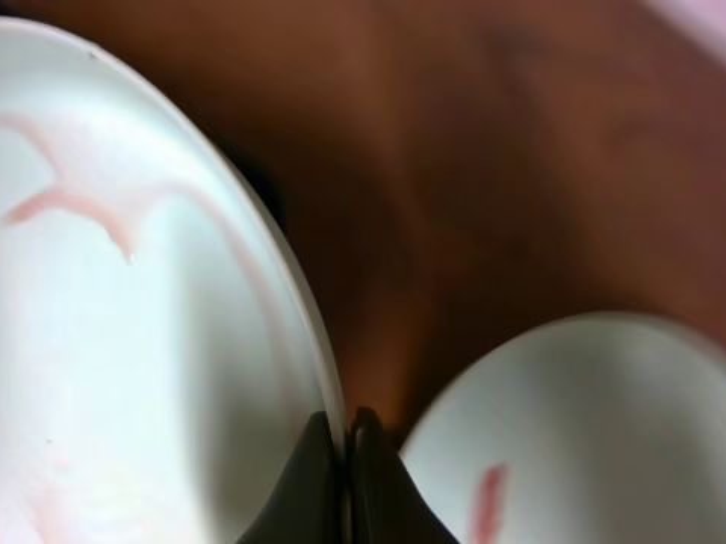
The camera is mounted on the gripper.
The image puts the spot at pixel 141,446 at a depth of 11.3 cm.
The distance between the lens and the spot at pixel 398,476 is 6.8 cm.
In camera coordinates, the spot at pixel 380,254 has a depth of 24.6 cm.
The distance from the camera to the spot at pixel 362,82 is 25.8 cm.
